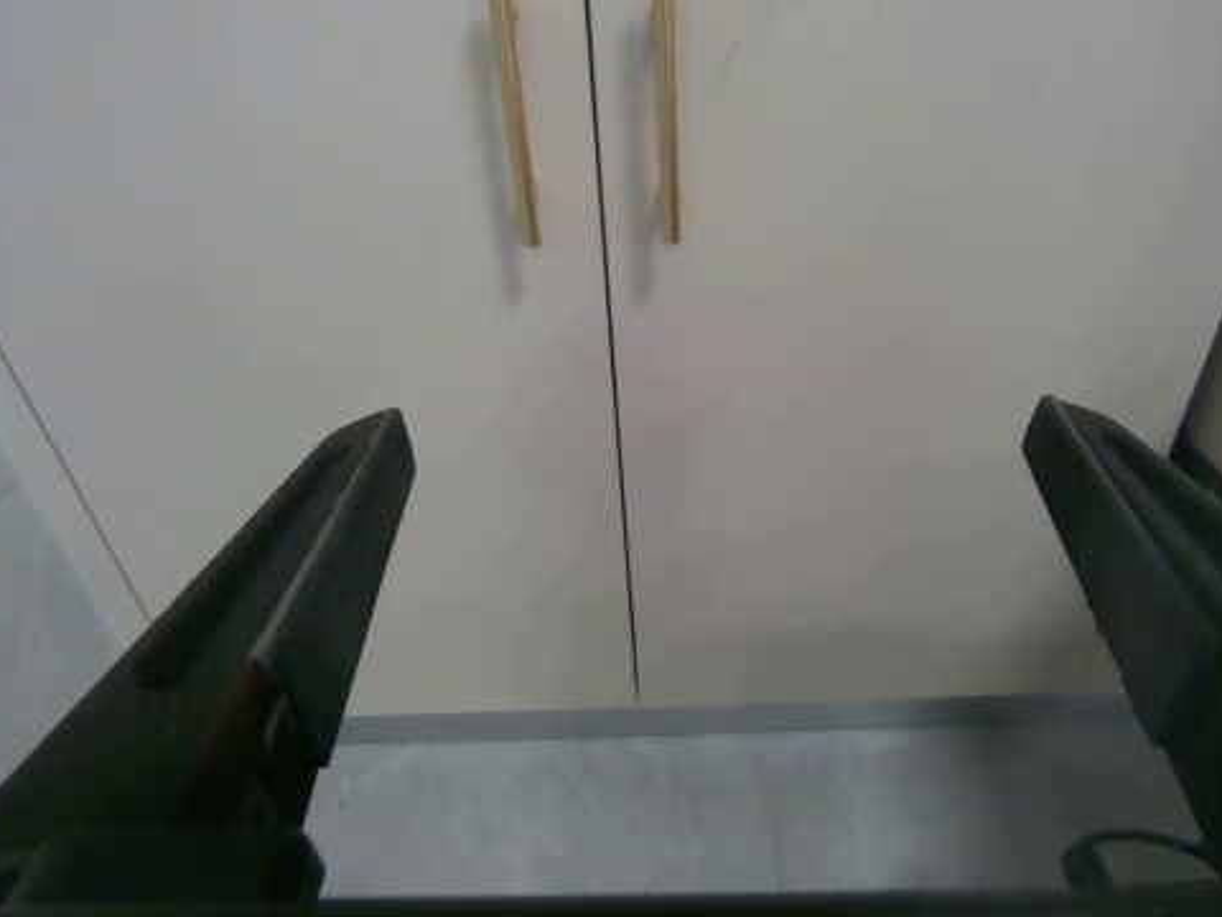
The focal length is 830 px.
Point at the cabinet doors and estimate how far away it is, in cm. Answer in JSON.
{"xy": [871, 383], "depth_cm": 57.1}
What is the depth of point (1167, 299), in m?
0.539
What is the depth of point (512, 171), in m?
0.480
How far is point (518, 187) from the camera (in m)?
0.461
